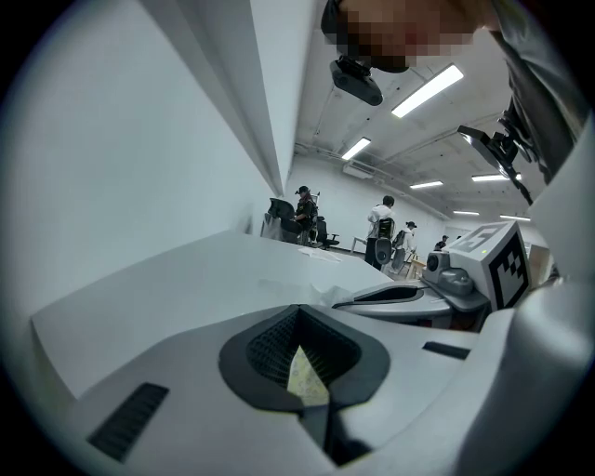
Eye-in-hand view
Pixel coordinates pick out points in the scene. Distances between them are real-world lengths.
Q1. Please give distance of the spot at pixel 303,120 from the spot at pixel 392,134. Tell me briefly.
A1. Estimated: 2.09 m.

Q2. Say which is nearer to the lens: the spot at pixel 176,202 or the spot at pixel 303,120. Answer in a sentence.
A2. It's the spot at pixel 176,202.

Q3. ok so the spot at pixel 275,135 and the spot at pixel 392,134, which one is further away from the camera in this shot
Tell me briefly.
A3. Farther: the spot at pixel 392,134

